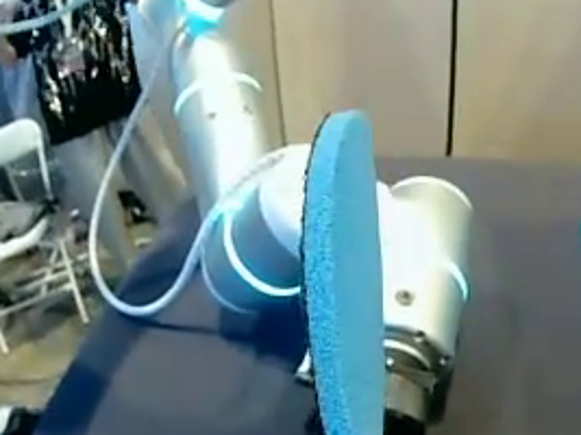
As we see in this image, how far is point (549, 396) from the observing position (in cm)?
35.3

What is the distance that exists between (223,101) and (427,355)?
1.068ft

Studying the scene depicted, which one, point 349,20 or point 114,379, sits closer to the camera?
point 114,379

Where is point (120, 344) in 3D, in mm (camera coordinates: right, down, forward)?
(-205, 141, 503)

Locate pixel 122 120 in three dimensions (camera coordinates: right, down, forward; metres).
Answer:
(-0.583, -0.348, 1.496)

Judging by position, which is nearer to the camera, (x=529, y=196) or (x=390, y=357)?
(x=390, y=357)

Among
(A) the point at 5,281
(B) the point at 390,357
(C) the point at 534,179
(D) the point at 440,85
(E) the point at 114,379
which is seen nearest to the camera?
(B) the point at 390,357

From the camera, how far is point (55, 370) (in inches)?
60.90

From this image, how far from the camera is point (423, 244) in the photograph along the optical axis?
0.369m

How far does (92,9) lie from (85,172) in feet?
1.851

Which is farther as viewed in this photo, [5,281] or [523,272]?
[5,281]

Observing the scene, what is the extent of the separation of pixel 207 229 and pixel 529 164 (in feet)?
2.073

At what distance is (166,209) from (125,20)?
73.4 cm

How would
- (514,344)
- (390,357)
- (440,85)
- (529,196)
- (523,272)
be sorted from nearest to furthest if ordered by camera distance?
1. (390,357)
2. (514,344)
3. (523,272)
4. (529,196)
5. (440,85)

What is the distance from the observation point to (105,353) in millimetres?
493

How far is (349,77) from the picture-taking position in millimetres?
1692

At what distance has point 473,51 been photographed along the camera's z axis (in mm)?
1399

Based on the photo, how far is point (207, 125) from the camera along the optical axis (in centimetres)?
46.6

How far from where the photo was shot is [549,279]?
495 millimetres

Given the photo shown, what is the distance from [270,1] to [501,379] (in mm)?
1779

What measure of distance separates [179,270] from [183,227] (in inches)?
4.60

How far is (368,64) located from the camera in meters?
1.612

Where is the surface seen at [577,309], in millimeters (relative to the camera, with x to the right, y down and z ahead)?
(327, 97, 442)
